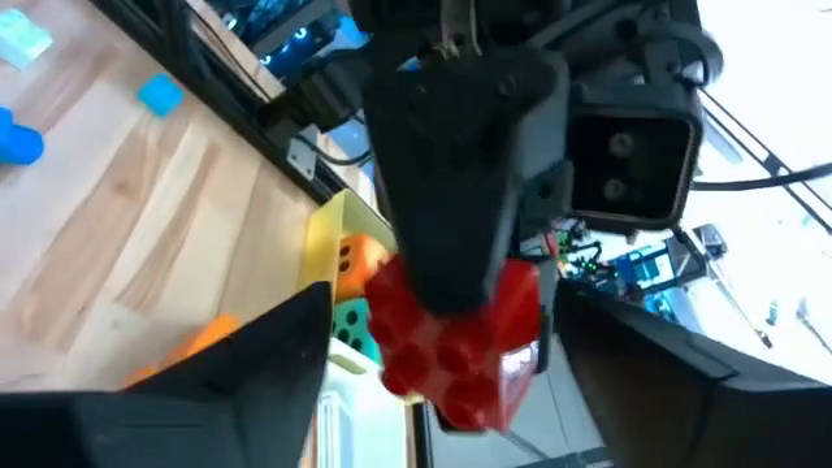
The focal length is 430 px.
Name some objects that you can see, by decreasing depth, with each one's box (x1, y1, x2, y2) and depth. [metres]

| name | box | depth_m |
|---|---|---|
| yellow box | [299, 190, 396, 374] | 0.593 |
| orange dice | [335, 234, 389, 303] | 0.528 |
| blue toy | [333, 298, 381, 365] | 0.485 |
| white plastic tray | [321, 338, 407, 468] | 0.462 |
| blue toy | [138, 74, 183, 117] | 0.429 |

